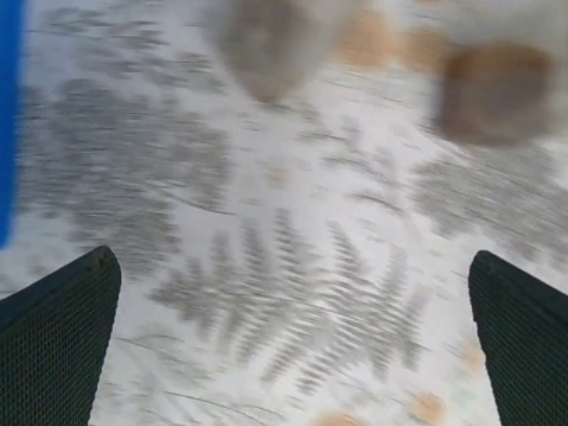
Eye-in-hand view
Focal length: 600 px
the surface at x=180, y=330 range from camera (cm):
33.6
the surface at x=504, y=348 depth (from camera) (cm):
12.6
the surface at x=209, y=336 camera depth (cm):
33.8
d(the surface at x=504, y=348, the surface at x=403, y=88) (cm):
25.0
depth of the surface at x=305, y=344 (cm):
34.4
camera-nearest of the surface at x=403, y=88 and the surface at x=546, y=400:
surface at x=546, y=400
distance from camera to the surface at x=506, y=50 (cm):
30.9
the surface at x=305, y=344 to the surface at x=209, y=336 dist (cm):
5.4
